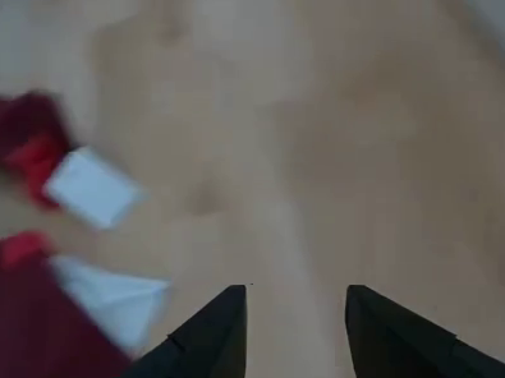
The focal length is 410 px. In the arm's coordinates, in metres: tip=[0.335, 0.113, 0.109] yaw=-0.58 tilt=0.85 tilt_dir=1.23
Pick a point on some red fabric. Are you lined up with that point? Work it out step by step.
Red fabric: pixel (38, 345)
Spot straight below the gripper: (339, 365)
Gap right in the image ≈ -0.156 m
Gap up in the image ≈ 0.010 m
Image right, in the arm's axes = (cos(yaw), sin(yaw)) = (cos(-0.58), sin(-0.58)) = (0.836, -0.548)
Image up, in the arm's axes = (-sin(yaw), cos(yaw)) = (0.548, 0.836)
Move = gap right × image right + gap up × image up = -0.156 × (0.836, -0.548) + 0.010 × (0.548, 0.836) = (-0.125, 0.094) m
Target = tip + move = (0.335, 0.113) + (-0.125, 0.094) = (0.210, 0.207) m
Distance to move = √((-0.125)² + 0.094²) = 0.156 m
Lined up (within 0.02 m)? 0.156 ≥ 0.02, so no
